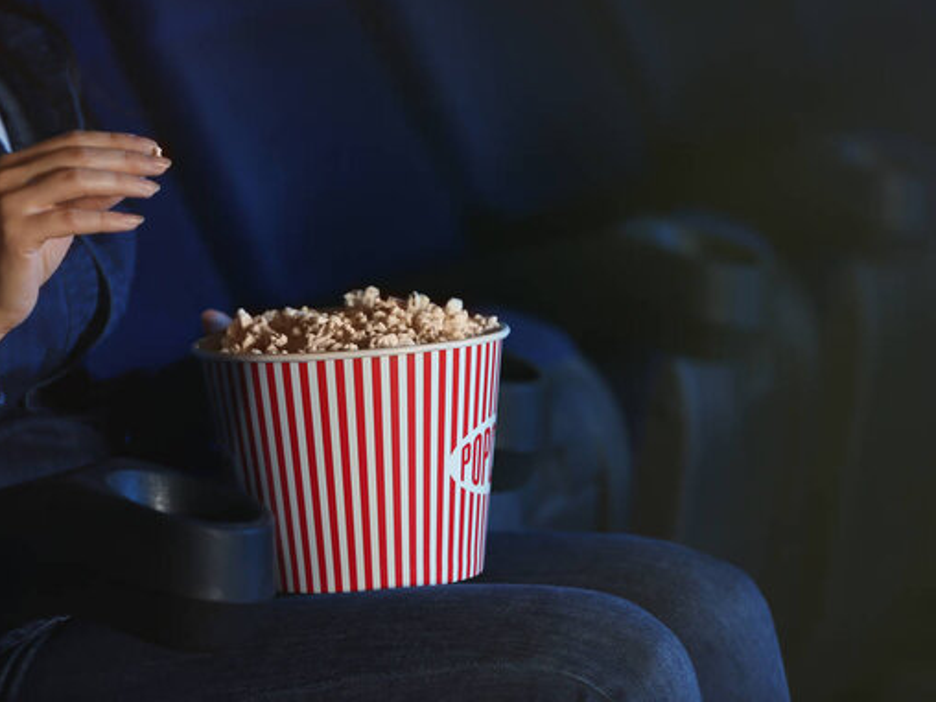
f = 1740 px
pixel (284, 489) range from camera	107.8 cm
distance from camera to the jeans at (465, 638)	98.7 cm
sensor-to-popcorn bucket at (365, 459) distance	105.6 cm
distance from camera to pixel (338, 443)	105.1 cm
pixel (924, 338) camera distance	127.3 cm
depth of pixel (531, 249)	140.2 cm
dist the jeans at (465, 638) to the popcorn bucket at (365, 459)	13.2 cm
